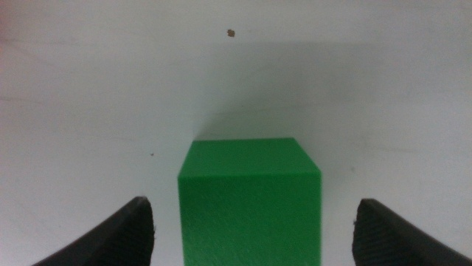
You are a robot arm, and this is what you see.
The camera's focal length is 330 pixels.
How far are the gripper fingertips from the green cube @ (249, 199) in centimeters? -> 0.8cm.
